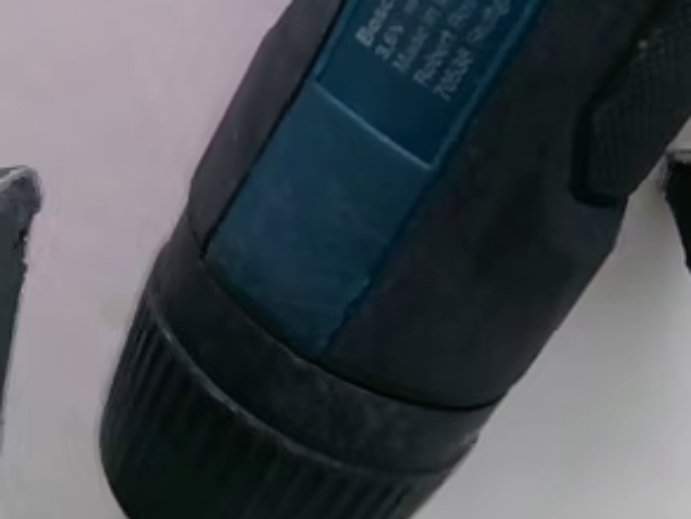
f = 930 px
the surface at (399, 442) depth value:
88 mm.
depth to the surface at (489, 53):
71 mm.
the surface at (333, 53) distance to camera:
77 mm.
